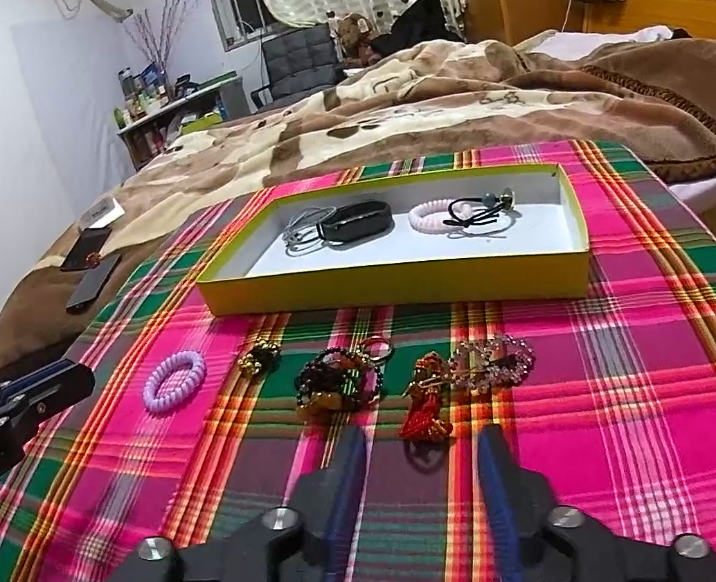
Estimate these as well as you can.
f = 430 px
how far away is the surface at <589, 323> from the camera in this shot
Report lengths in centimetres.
Approximately 21.4 centimetres.
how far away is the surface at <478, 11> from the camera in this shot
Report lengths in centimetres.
Approximately 195.6 centimetres.
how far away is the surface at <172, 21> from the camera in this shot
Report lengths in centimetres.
Approximately 223.9 centimetres.
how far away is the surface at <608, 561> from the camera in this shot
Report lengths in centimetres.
Approximately 5.4 centimetres.
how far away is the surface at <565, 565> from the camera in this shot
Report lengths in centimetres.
Approximately 6.0 centimetres.
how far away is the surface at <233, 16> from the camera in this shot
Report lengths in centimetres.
Approximately 234.0 centimetres.
